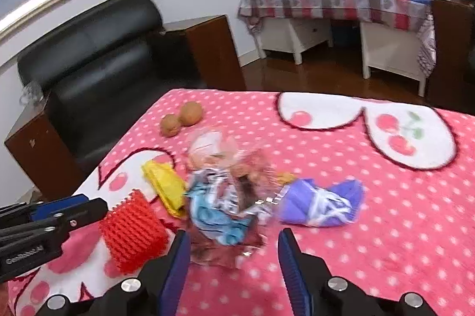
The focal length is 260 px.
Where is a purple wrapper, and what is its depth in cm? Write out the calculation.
Location: (318, 203)
Opposite edges: (321, 187), (321, 227)
Span in the image = 227 - 187 = 40 px
Real span ~ 3.3 cm
Distance = focal length * real span / span in the image = 260 * 3.3 / 40 = 21.4 cm
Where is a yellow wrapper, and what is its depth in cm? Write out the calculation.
Location: (164, 187)
Opposite edges: (157, 195), (182, 178)
Span in the image = sqrt((182 - 157)**2 + (195 - 178)**2) = 30 px
Real span ~ 3.3 cm
Distance = focal length * real span / span in the image = 260 * 3.3 / 30 = 28.6 cm
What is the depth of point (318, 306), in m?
0.07
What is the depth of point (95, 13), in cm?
101.3
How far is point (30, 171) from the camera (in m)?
0.66
